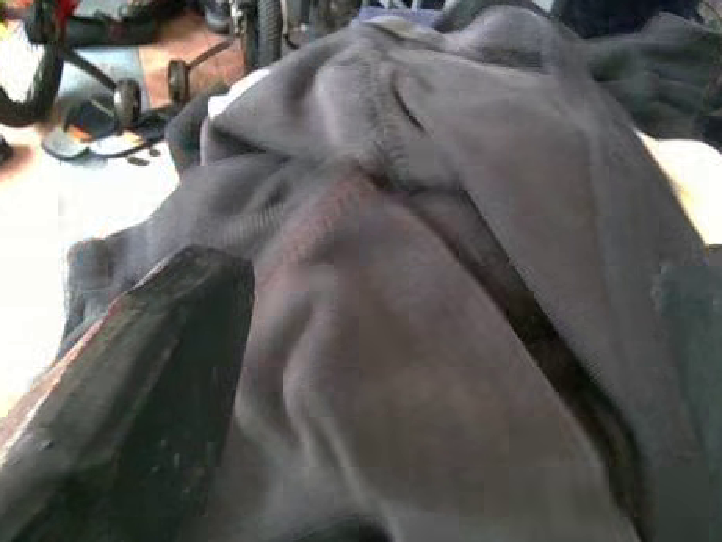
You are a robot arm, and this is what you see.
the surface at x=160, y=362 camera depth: 0.071 meters
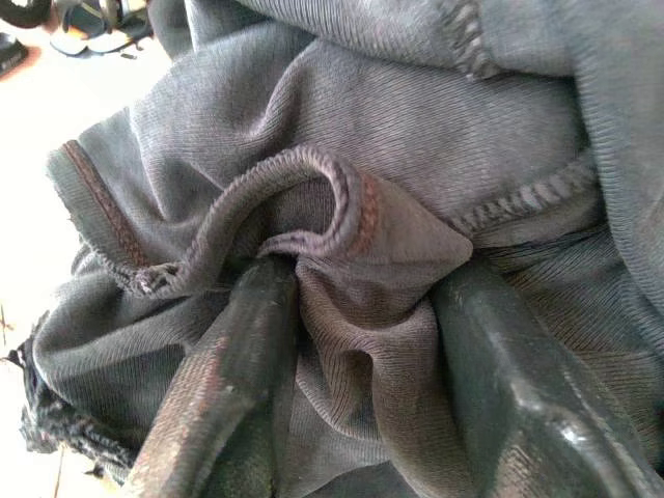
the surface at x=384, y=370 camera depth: 0.078 meters
